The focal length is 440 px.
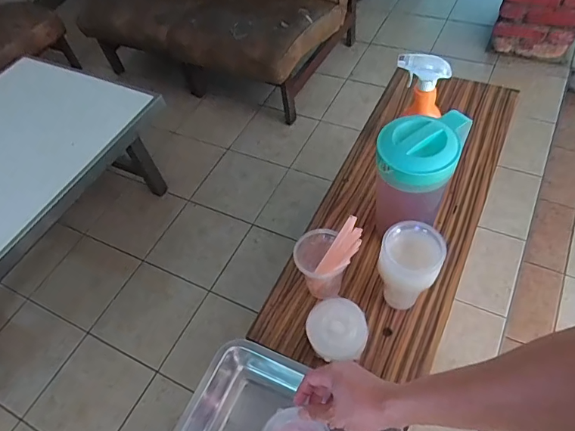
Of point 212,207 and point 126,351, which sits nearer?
point 126,351

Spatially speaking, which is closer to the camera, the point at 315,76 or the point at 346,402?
the point at 346,402

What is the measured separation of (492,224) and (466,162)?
0.645 meters

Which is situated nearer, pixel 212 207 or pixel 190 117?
pixel 212 207

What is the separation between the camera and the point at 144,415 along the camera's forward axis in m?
1.276

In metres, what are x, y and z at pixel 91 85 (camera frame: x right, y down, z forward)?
(-0.639, -0.426, 1.428)

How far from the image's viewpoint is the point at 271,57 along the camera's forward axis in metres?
1.572

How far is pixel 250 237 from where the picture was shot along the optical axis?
1537 mm

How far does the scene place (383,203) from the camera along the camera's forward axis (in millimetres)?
798

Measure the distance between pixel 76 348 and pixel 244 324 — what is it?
1.797 ft

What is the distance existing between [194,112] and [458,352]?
1.402 m

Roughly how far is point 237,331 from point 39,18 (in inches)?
70.72

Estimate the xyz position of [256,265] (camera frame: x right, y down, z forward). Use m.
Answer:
(-0.105, 0.170, 1.503)

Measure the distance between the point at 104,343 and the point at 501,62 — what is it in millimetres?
1929

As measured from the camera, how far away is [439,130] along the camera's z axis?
2.118 ft

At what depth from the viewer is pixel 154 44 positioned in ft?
6.201

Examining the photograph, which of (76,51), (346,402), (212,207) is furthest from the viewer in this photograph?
(76,51)

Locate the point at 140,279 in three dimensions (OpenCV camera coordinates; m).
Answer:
(-0.515, 0.224, 1.530)

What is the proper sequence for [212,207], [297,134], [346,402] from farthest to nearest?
1. [297,134]
2. [212,207]
3. [346,402]

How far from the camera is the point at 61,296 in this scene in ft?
4.994

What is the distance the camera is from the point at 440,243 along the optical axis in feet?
2.108

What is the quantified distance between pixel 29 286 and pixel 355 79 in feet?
5.076

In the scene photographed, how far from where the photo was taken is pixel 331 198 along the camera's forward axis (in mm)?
905
